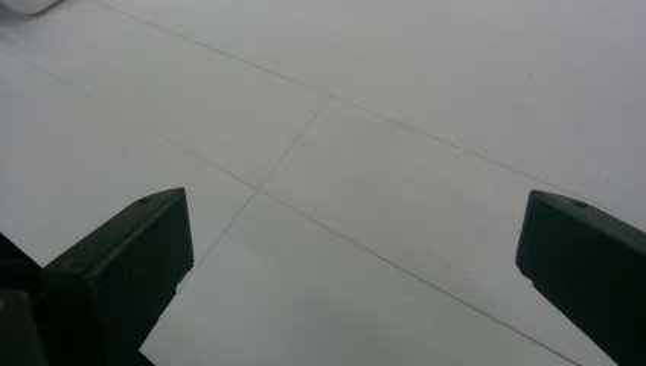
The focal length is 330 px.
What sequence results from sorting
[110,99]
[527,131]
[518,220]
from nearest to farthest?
1. [518,220]
2. [527,131]
3. [110,99]

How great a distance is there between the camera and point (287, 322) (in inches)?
6.95

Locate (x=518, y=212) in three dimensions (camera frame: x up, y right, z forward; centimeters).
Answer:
(-1.8, 11.7, 19.6)

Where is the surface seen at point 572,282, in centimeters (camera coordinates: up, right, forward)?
(-2.3, 5.6, 7.4)

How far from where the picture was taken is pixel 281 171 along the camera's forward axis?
0.731 ft

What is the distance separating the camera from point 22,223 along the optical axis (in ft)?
0.713

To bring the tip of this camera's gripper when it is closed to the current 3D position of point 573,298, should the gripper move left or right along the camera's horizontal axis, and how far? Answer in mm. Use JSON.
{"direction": "right", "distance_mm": 48}

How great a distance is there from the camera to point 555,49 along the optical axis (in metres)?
0.260

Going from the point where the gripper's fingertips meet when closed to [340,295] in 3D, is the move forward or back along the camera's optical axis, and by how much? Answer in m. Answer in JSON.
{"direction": "forward", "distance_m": 0.069}

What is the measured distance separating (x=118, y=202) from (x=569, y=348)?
0.273 metres

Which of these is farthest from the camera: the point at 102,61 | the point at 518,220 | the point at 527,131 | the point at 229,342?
the point at 102,61

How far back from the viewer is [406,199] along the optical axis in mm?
206

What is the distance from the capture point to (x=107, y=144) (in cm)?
24.5

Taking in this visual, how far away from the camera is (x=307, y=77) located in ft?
0.868

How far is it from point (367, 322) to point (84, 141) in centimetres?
24.1

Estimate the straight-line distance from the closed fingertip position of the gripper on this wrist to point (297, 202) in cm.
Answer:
10.2

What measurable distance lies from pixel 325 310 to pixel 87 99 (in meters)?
0.254

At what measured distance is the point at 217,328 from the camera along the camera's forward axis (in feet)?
0.582

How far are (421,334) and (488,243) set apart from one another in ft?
0.214

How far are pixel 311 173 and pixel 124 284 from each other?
0.164 metres

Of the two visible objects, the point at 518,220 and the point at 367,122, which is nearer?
the point at 518,220

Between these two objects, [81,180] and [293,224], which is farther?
[81,180]

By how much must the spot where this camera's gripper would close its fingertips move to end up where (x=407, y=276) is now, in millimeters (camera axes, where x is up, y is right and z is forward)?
(-46, 38, 71)

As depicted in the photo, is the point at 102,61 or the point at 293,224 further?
the point at 102,61

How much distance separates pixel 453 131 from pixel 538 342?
133 millimetres

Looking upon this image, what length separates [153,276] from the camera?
0.237ft

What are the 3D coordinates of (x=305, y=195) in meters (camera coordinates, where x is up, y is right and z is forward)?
(-0.009, -0.011, 0.213)
